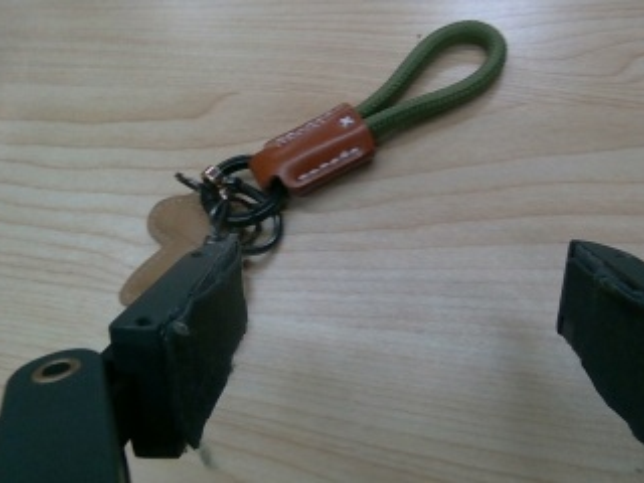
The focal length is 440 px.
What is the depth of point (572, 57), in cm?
16.1
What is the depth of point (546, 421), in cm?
11.1
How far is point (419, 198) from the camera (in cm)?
14.2
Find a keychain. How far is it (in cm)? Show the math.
Location: (310, 155)
Endpoints: (162, 246), (505, 55)
Apparent span = sqrt((505 - 162)**2 + (246 - 55)**2) = 393 px
Actual span ~ 13.6 cm
Depth = focal length * actual span / apparent span = 440 * 13.6 / 393 = 15.2 cm
